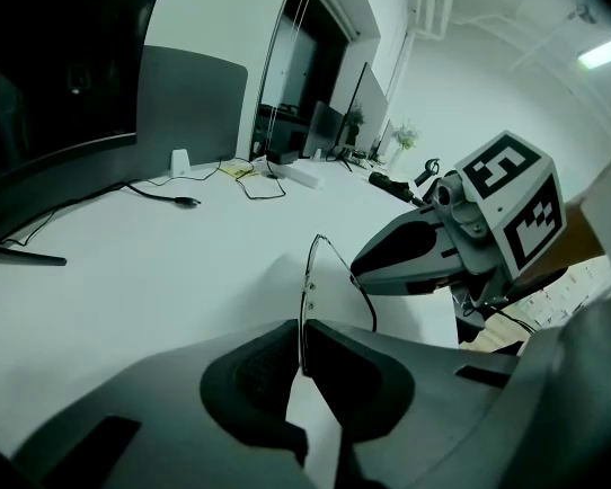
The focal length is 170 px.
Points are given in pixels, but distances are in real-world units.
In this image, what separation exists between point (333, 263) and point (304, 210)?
0.143 m

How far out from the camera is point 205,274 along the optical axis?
0.551ft

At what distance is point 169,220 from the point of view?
0.681 ft

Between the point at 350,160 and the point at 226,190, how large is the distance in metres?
1.031

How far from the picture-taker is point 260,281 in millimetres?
183

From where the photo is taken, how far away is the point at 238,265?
19.1 cm

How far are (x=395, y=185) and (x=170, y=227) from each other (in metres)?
0.778

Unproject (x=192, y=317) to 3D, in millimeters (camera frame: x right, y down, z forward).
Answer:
(-102, 67, 131)

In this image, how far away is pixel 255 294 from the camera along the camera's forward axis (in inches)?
6.65

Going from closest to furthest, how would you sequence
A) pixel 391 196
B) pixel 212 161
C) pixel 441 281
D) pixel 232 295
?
1. pixel 441 281
2. pixel 232 295
3. pixel 212 161
4. pixel 391 196

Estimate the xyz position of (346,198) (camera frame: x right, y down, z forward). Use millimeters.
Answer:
(115, -127, 456)

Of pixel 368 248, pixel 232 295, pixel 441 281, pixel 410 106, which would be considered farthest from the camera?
pixel 410 106

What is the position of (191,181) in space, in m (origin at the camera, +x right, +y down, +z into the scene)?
(-0.240, -0.130, 0.302)

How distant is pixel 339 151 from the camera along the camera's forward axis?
955mm

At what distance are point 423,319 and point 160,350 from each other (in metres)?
0.297

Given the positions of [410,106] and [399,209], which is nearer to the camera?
[399,209]

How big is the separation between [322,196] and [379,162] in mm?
1836

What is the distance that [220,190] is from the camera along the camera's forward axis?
306 mm

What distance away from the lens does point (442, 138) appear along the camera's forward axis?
72.89 inches

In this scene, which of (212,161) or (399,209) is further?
(399,209)

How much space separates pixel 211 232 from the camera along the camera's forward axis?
216 mm

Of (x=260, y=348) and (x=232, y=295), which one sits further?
(x=232, y=295)

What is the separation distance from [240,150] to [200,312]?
776 mm
